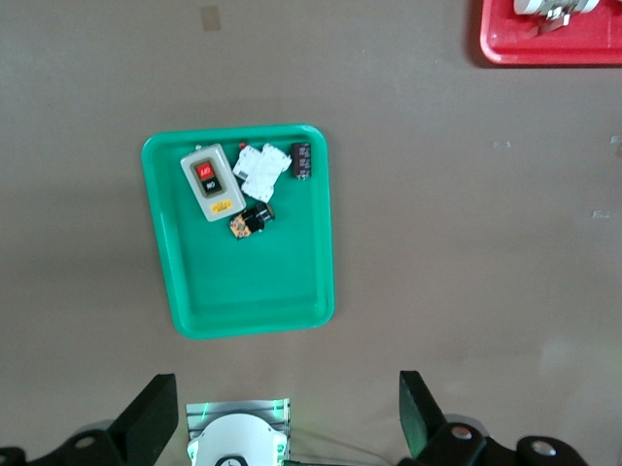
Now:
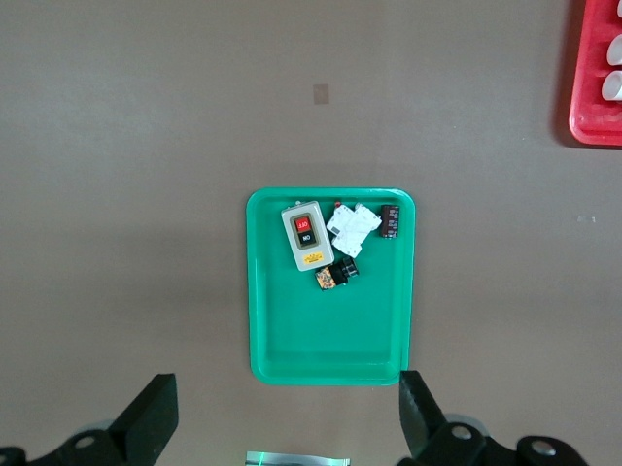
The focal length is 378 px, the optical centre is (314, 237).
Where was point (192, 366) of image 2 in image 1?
[114, 330]
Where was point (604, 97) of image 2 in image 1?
[516, 11]
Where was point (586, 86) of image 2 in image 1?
[497, 0]
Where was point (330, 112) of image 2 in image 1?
[224, 40]
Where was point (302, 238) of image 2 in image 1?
[206, 186]
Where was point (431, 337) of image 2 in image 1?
[357, 275]
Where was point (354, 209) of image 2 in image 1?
[261, 149]
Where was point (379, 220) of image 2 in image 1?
[289, 160]
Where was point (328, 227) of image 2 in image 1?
[235, 172]
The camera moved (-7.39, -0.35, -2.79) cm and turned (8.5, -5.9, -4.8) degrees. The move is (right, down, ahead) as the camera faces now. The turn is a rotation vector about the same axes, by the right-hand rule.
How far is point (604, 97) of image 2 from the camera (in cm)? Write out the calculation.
Match in image 1: (516, 11)
Lens distortion: small
With the camera's turn undone = (516, 11) rotated by (-8.5, 5.9, 4.8) degrees = (568, 89)
Shift in x = 568 − 604 = -36 px
Pixels from centre = 568 − 314 = 254 px
Depth = (focal length × move right − pixels from centre × move ahead) ÷ shift = (378 × (-7.39) − 254 × (-2.79)) ÷ (-36) = (-2793.42 − (-708.66)) ÷ (-36) = -2084.76 ÷ (-36) = 57.9 cm
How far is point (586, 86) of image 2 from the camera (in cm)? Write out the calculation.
Match in image 1: (497, 0)
Lens distortion: small
With the camera's turn undone = (497, 0) rotated by (-8.5, 5.9, 4.8) degrees = (548, 78)
Shift in x = 548 − 586 = -38 px
Pixels from centre = 548 − 314 = 234 px
Depth = (focal length × move right − pixels from centre × move ahead) ÷ shift = (378 × (-7.39) − 234 × (-2.79)) ÷ (-38) = (-2793.42 − (-652.86)) ÷ (-38) = -2140.56 ÷ (-38) = 56.3 cm
